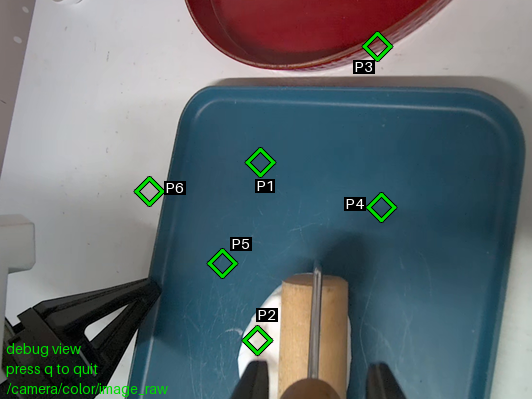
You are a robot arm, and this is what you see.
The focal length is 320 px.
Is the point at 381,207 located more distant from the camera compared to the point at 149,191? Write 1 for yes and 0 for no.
0
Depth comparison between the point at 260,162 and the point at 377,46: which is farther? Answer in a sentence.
The point at 260,162 is further.
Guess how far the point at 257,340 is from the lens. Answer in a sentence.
The depth is 21.0 centimetres.
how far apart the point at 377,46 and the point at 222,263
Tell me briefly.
roughly 19.0 centimetres
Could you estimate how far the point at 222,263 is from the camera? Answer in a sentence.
Its depth is about 27.3 centimetres.
